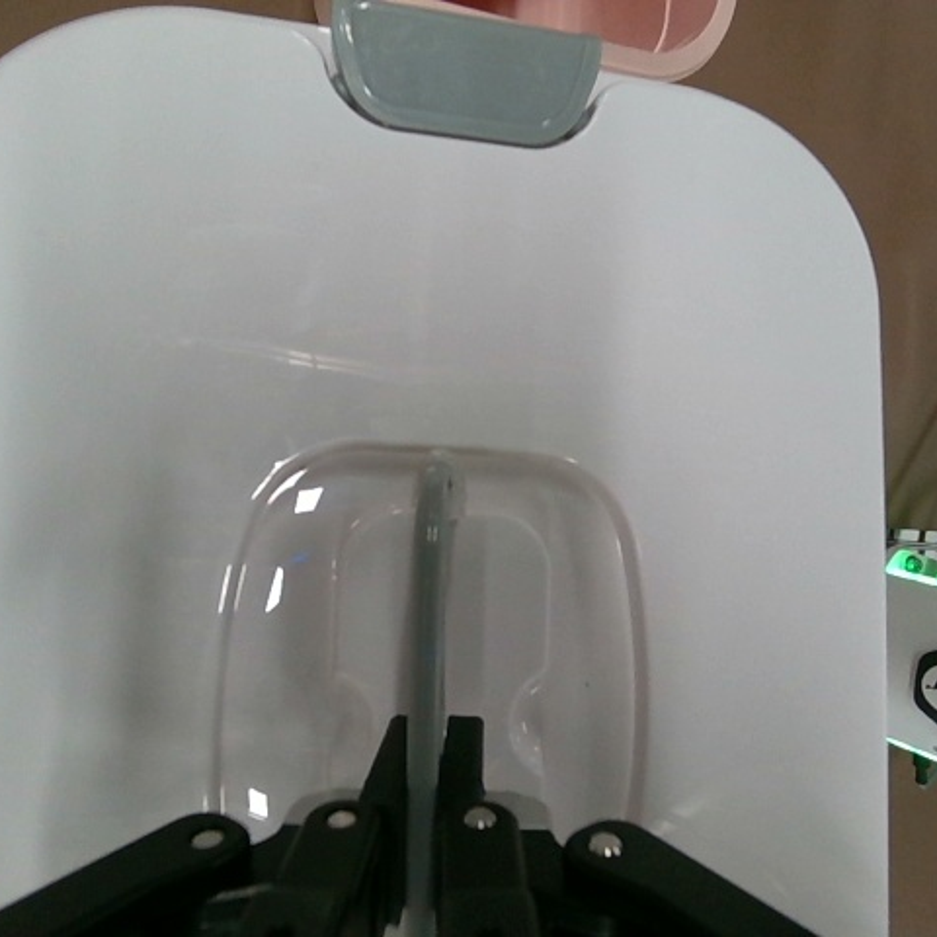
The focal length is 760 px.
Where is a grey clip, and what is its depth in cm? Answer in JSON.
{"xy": [418, 69], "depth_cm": 17.2}
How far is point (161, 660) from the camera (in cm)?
17.1
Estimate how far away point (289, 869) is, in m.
0.099
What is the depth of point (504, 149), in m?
0.182
